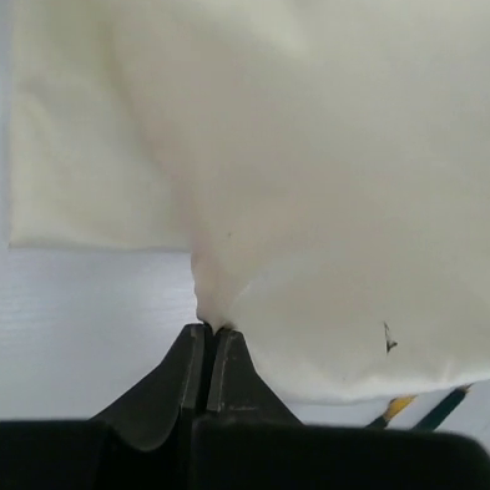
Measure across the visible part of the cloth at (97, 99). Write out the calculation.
Real size ≈ 12.5 cm
Edges: (97, 5), (97, 246)
Size in the image = 246 - 5 = 241 px
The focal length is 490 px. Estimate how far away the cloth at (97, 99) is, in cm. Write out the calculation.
Depth = focal length · real size / size in the image = 490 · 12.5 / 241 = 25.4 cm
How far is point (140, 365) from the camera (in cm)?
33.6
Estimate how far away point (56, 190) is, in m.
0.265
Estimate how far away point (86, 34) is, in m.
0.241
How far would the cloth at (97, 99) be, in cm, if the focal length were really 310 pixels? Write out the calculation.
Depth = focal length · real size / size in the image = 310 · 12.5 / 241 = 16.1 cm
